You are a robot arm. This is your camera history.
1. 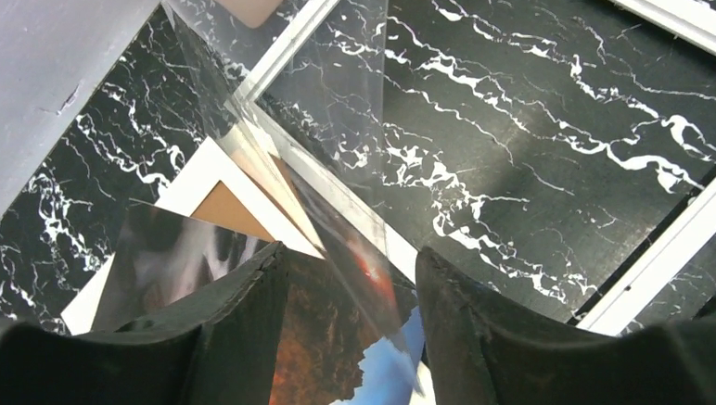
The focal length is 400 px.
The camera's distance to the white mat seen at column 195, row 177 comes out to 0.484 m.
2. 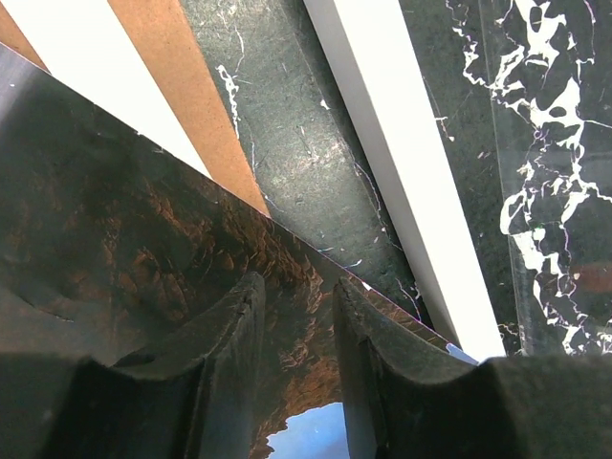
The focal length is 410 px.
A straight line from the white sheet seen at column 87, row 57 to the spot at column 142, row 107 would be 0.020 m long.
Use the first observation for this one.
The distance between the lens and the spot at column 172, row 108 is 0.516 m.
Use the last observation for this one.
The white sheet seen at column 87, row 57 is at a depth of 0.124 m.
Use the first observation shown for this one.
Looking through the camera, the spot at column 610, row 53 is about 0.375 m away.
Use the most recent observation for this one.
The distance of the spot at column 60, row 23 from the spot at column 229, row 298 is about 0.094 m.
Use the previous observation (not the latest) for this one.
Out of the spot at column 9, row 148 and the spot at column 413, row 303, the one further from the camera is the spot at column 9, row 148.
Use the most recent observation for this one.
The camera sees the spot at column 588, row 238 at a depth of 0.220 m.
